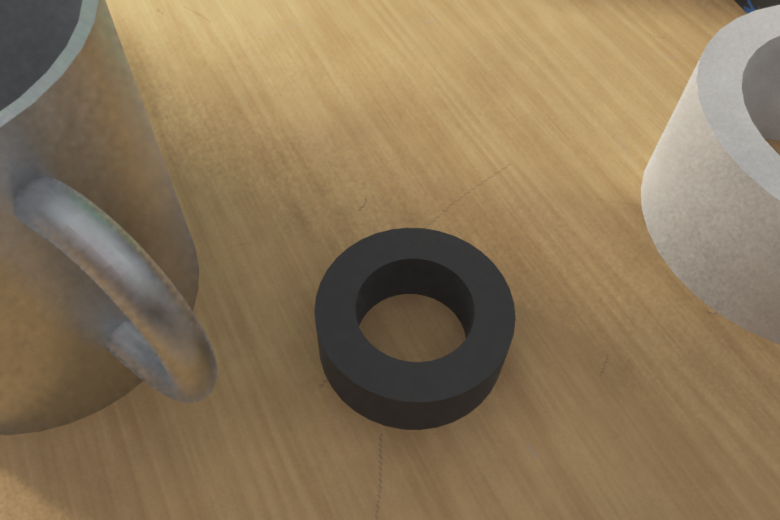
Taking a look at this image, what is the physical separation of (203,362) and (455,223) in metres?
0.111

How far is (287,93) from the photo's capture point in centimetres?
25.6

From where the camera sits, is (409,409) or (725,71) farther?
(725,71)

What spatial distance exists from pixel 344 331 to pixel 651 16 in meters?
0.205

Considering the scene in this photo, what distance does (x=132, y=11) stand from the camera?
281 millimetres

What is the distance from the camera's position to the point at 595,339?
20.0cm

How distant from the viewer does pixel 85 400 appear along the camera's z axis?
0.579ft

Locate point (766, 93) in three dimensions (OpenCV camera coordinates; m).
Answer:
(0.127, -0.056, 0.229)

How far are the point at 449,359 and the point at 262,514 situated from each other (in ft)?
0.199

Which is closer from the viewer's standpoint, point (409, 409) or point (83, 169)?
point (83, 169)

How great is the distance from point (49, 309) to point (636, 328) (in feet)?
0.515

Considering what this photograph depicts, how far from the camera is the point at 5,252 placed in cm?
12.8

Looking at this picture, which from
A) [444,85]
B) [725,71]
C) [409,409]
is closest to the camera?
[409,409]

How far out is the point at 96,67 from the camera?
0.425 feet

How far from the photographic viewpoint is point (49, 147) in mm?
123

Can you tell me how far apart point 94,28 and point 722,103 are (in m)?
0.159

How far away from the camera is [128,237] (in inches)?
4.72

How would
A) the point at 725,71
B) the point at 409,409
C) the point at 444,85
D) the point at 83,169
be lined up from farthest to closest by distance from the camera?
the point at 444,85
the point at 725,71
the point at 409,409
the point at 83,169

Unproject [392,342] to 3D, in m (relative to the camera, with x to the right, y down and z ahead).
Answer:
(0.001, 0.024, 0.198)

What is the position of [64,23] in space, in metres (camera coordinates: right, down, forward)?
(-0.081, -0.058, 0.168)

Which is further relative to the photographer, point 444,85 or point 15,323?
point 444,85

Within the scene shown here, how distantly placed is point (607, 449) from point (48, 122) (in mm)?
153

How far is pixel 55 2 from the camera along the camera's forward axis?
0.163 meters
